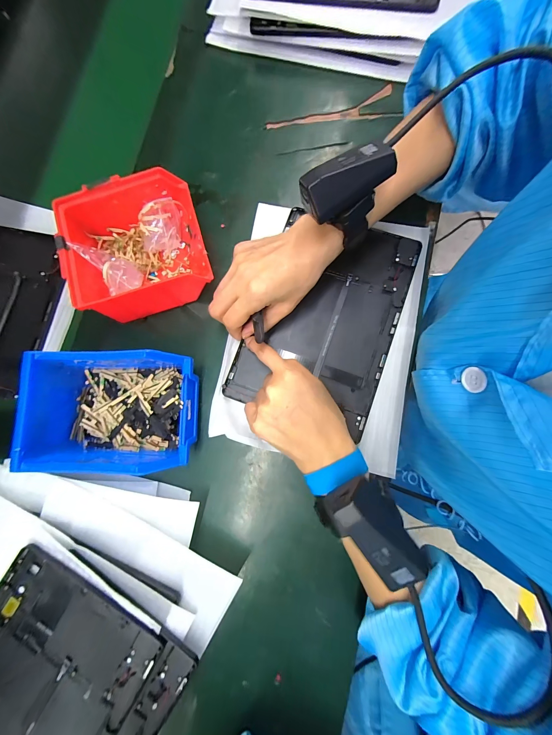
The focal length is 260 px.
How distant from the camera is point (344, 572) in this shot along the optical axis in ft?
0.849

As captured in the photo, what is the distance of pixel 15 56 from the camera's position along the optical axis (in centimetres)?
47.6

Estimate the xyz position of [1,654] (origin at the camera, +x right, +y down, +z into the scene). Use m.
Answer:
(-0.240, 0.251, 0.225)

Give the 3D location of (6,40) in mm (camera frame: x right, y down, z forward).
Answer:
(-477, -580, 456)

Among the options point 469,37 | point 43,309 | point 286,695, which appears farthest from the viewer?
point 43,309

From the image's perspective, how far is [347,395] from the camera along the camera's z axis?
279mm

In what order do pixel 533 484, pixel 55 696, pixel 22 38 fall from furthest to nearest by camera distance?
pixel 22 38
pixel 55 696
pixel 533 484

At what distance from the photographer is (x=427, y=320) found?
0.284 m

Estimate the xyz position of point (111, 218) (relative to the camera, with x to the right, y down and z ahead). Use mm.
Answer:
(-183, -167, 287)

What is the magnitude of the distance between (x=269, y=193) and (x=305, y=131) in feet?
0.314

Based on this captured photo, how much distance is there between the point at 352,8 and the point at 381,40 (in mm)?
48

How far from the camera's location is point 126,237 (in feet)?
1.010

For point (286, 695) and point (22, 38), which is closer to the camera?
point (286, 695)

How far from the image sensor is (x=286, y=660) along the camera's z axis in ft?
0.836

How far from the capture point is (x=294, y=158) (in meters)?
0.322

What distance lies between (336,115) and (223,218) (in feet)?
0.649

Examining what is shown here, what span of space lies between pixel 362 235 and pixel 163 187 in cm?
21.4

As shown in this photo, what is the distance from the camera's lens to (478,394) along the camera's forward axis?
19.7 cm

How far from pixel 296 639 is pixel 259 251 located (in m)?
0.379

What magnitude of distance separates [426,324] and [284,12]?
16.45 inches

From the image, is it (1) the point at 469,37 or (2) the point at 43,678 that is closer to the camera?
(1) the point at 469,37

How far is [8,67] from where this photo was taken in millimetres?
488

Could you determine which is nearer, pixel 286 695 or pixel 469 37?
pixel 469 37
